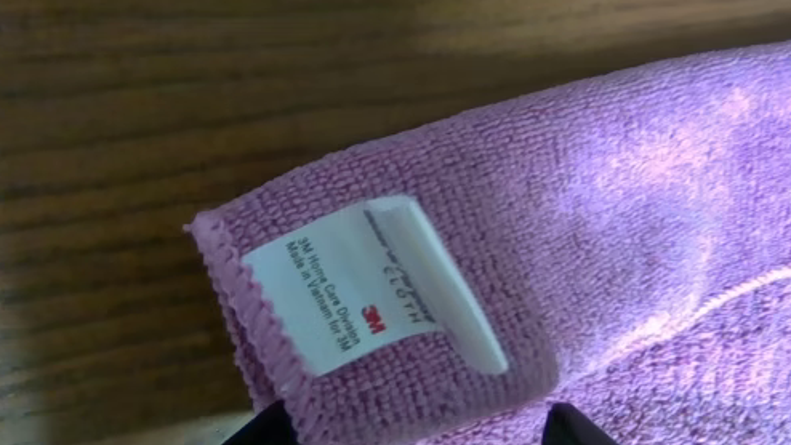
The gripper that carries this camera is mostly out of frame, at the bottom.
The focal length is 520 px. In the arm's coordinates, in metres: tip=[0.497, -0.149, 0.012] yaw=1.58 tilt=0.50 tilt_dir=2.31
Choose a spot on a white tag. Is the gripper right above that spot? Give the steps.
White tag: pixel (353, 272)
Where the gripper would land: (413, 428)
Error right in the picture ≈ -0.011 m
Error up in the picture ≈ 0.030 m
Picture right, in the arm's axes = (cos(yaw), sin(yaw)) = (cos(1.58), sin(1.58)) = (-0.009, 1.000)
Picture up, in the arm's axes = (-sin(yaw), cos(yaw)) = (-1.000, -0.009)
Move = error right × picture right + error up × picture up = -0.011 × (-0.009, 1.000) + 0.030 × (-1.000, -0.009) = (-0.030, -0.011) m
New position = tip + move = (0.497, -0.149) + (-0.030, -0.011) = (0.467, -0.160) m
Distance to move = √((-0.030)² + (-0.011)²) = 0.032 m
Lined up (within 0.02 m)? 0.032 ≥ 0.02, so no
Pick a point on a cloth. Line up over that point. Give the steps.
Cloth: pixel (676, 202)
Where the gripper would land: (413, 428)
Error right in the picture ≈ 0.070 m
Error up in the picture ≈ 0.040 m
Picture right, in the arm's axes = (cos(yaw), sin(yaw)) = (cos(1.58), sin(1.58)) = (-0.009, 1.000)
Picture up, in the arm's axes = (-sin(yaw), cos(yaw)) = (-1.000, -0.009)
Move = error right × picture right + error up × picture up = 0.070 × (-0.009, 1.000) + 0.040 × (-1.000, -0.009) = (-0.041, 0.070) m
New position = tip + move = (0.497, -0.149) + (-0.041, 0.070) = (0.456, -0.079) m
Distance to move = √((-0.041)² + 0.070²) = 0.081 m
Already lined up (within 0.02 m)? 0.081 ≥ 0.02, so no
